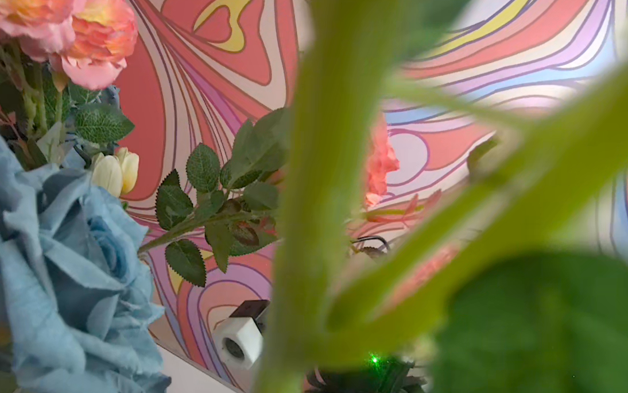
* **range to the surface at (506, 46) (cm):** 68.1
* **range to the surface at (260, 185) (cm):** 28.6
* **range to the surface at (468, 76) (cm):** 68.6
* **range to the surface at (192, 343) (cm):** 73.8
